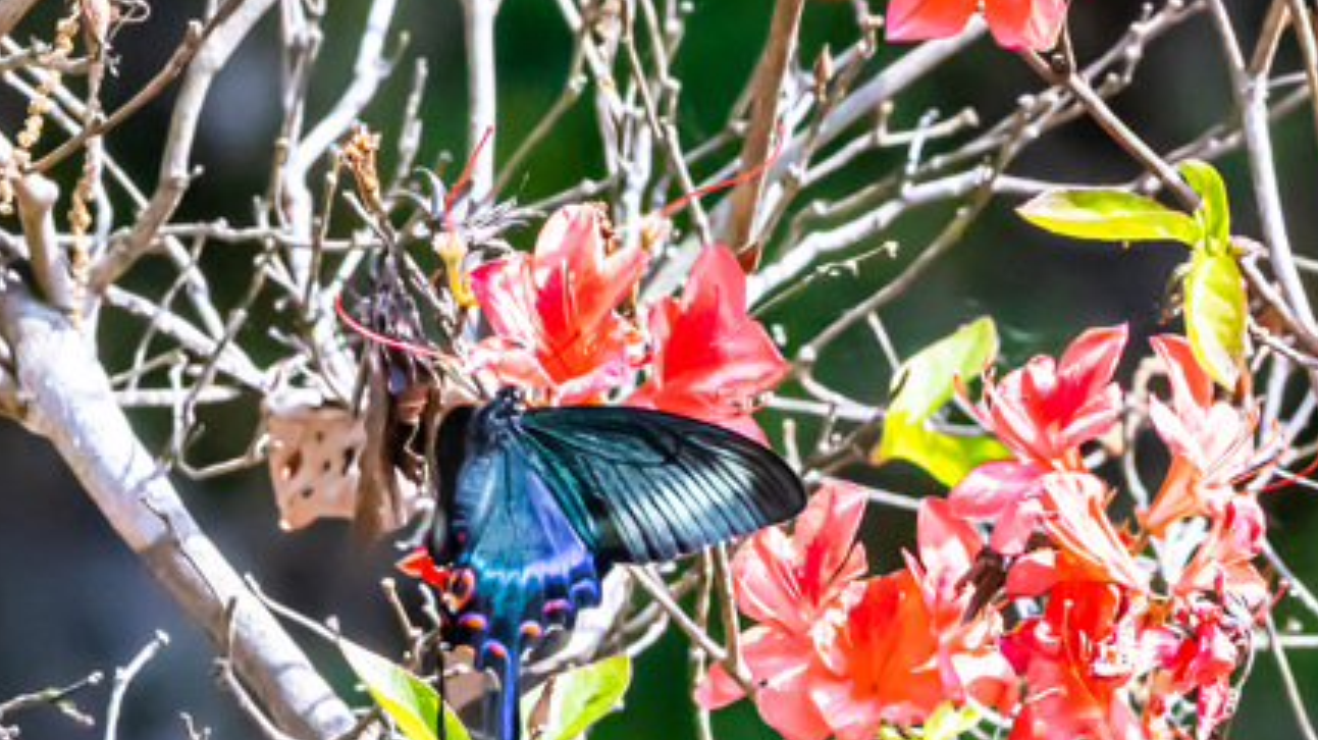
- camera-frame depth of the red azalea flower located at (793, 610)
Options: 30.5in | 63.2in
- 30.5in
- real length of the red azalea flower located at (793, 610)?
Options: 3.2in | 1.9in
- 1.9in
